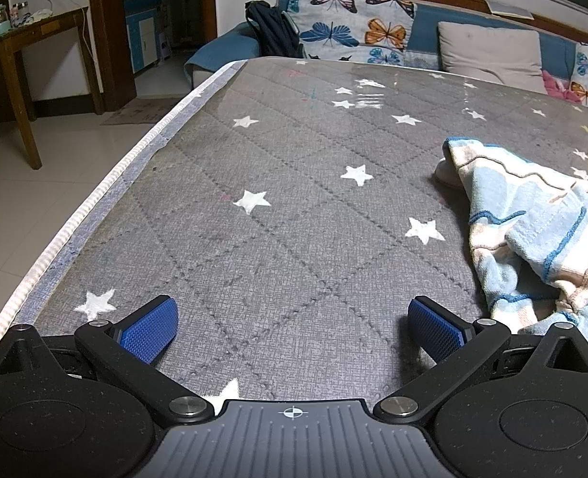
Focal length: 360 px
hey which is further back, pixel x=128, y=121 or pixel x=560, y=92
(A) pixel x=128, y=121
(B) pixel x=560, y=92
Answer: A
For the log: distance between pixel x=557, y=8 and pixel x=192, y=87?
(A) 0.66 metres
(B) 2.69 metres
(C) 1.33 metres
Answer: B
Camera-to-pixel x=142, y=56 range?
(A) 4.19 metres
(B) 2.61 metres
(C) 1.62 metres
Answer: B
